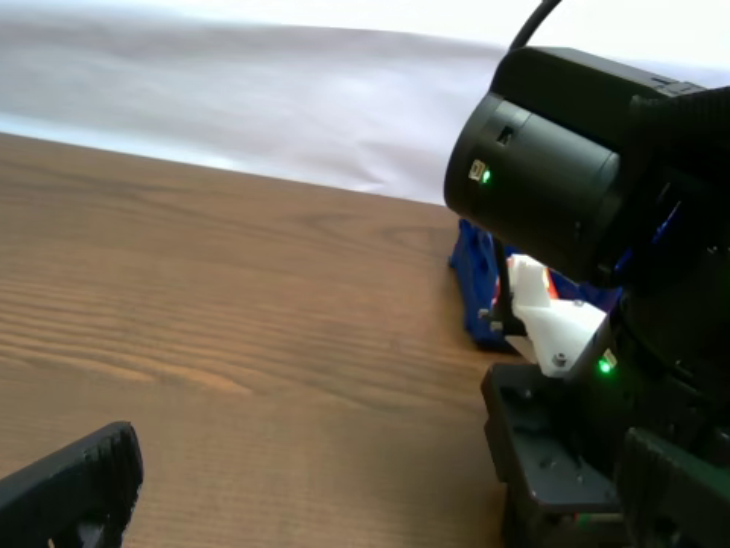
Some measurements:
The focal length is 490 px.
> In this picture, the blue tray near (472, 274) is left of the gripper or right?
right
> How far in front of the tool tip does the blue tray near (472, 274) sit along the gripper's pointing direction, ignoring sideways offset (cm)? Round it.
31 centimetres
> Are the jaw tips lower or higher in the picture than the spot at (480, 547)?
higher
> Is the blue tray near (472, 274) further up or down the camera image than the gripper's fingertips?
up
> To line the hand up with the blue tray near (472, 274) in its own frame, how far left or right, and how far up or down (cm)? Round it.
right 7 centimetres, then down 11 centimetres
